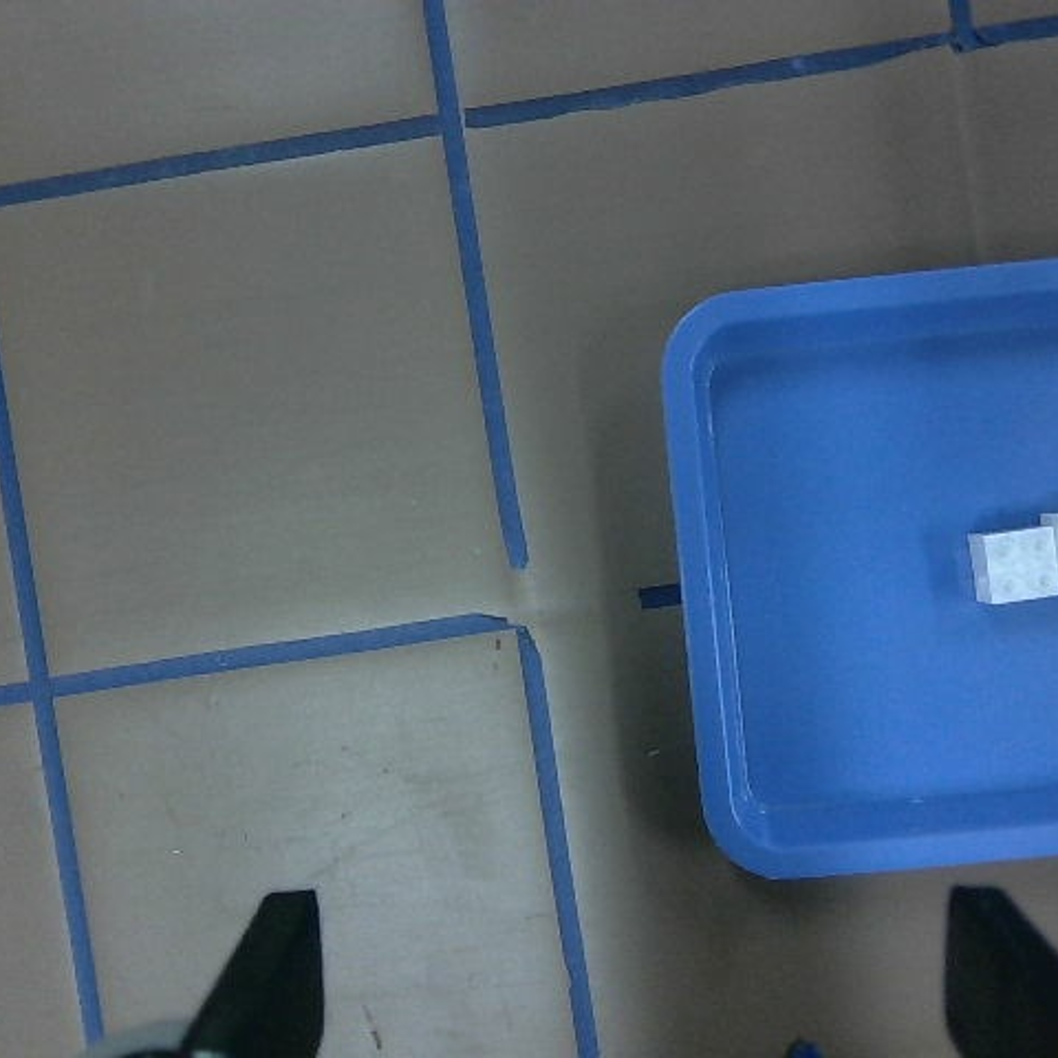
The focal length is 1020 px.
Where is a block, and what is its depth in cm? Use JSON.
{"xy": [1017, 563], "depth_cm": 46.6}
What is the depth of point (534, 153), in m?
0.490
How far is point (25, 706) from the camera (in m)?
0.503
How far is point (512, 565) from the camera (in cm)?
49.5
